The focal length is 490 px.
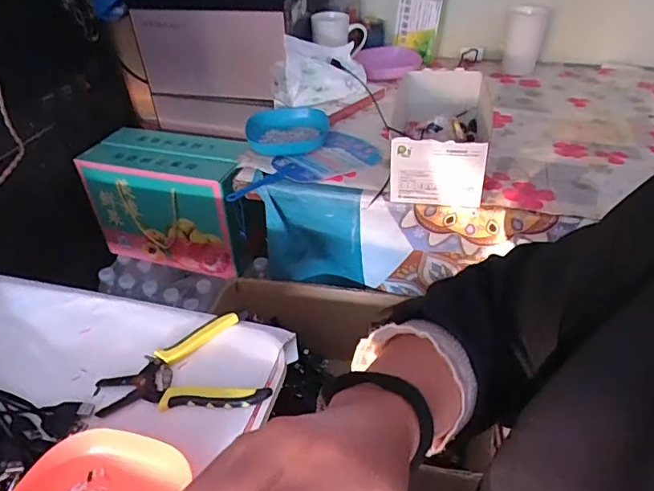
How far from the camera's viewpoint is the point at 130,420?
457mm

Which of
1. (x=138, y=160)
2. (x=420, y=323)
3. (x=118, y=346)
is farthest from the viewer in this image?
(x=138, y=160)

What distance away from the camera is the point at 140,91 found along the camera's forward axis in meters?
1.031

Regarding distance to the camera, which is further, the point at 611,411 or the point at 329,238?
the point at 329,238

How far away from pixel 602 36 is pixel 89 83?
0.976m

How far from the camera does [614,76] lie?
0.966 metres

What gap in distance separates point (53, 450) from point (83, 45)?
78.0 centimetres

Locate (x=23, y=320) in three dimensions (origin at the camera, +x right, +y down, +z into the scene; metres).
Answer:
(-0.347, 0.085, 0.562)

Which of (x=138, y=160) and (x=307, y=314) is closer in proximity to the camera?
(x=307, y=314)

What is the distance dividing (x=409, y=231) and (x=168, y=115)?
2.049ft

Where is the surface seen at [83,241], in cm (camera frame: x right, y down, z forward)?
(-49.9, -0.8, 100.4)

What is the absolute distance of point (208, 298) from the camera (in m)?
1.000

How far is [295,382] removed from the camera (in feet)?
2.401

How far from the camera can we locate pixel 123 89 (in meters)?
1.031

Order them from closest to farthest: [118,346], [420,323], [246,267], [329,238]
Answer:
[420,323] < [118,346] < [329,238] < [246,267]

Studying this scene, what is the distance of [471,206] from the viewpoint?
658mm

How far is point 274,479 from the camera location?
0.171m

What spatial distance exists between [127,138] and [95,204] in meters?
0.153

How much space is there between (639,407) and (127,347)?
1.534 feet

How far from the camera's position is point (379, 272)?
780 millimetres

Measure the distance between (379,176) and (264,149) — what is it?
0.190 meters

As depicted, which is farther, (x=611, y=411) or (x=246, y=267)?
(x=246, y=267)

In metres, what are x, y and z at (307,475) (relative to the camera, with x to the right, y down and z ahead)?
(-0.007, 0.080, 0.172)
